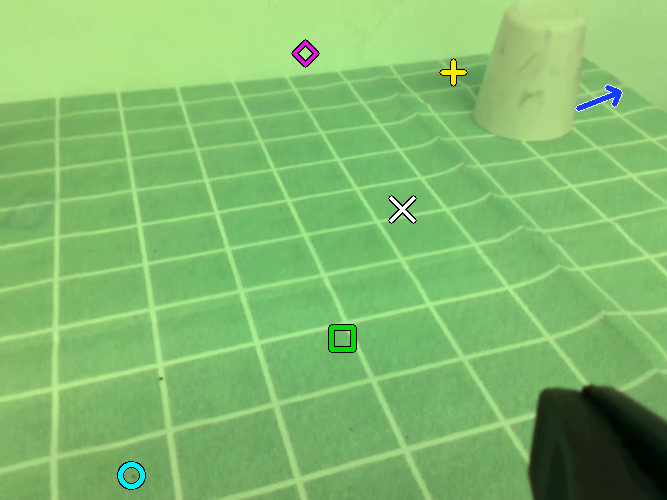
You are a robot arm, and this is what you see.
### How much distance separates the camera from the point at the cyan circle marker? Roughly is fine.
Approximately 25 centimetres.

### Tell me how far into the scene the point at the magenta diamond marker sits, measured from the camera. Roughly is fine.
Approximately 51 centimetres.

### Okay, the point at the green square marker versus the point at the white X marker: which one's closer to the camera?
The point at the green square marker.

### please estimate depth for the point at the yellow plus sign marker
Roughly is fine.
Approximately 53 centimetres.

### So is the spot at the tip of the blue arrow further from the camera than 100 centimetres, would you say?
No.

